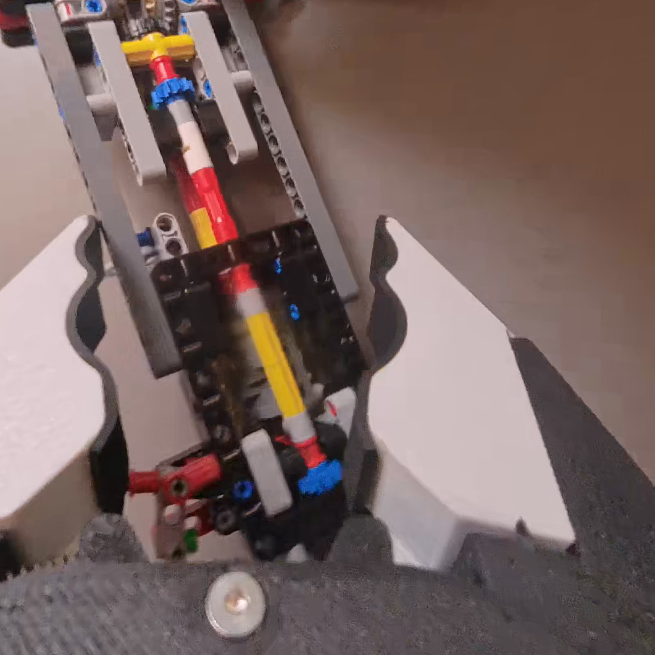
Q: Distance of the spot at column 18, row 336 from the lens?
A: About 8.1 cm.
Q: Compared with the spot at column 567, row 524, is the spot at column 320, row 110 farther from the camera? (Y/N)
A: Y
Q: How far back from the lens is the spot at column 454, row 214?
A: Roughly 21.7 cm.
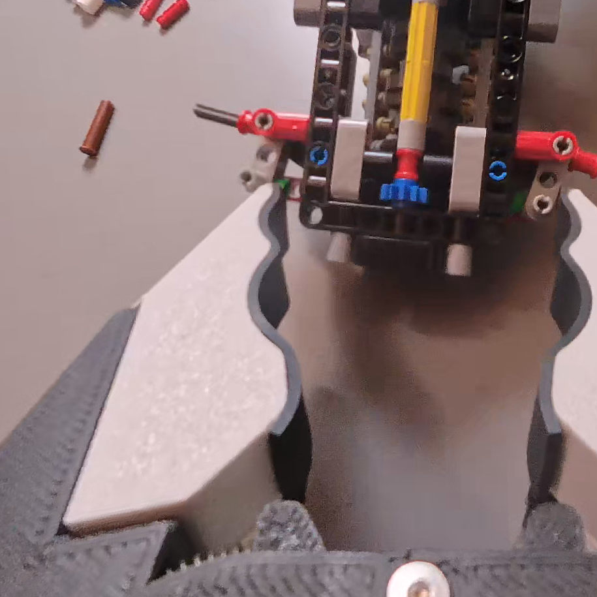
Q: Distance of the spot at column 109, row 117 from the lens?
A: About 22.6 cm.
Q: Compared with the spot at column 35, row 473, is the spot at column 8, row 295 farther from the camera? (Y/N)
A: Y
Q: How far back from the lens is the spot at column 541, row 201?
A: Roughly 12.7 cm.
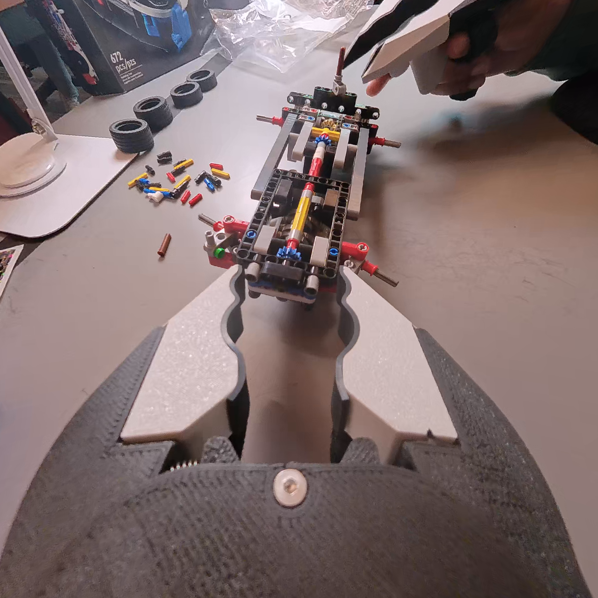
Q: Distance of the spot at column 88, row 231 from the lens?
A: About 26.9 cm.
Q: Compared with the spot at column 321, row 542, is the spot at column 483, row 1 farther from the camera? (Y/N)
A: Y
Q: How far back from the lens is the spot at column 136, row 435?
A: Roughly 6.1 cm.
